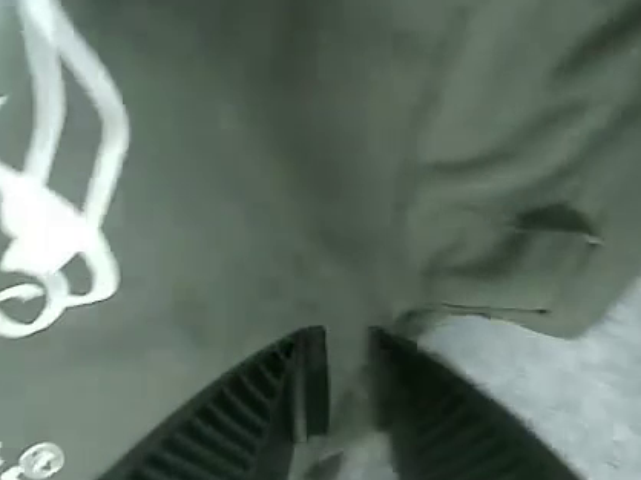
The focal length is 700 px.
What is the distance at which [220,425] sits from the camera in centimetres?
10.5

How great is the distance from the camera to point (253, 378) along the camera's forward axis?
0.385 feet

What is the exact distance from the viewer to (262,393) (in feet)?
0.375

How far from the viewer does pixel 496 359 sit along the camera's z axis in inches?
8.32

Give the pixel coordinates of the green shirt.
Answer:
(339,89)

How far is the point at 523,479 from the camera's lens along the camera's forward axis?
89 millimetres

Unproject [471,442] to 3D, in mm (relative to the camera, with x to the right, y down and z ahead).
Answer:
(21, 28, 98)

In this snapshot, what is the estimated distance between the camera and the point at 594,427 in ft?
0.777

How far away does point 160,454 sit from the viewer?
0.321 feet

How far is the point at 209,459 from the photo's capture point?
9.8 cm
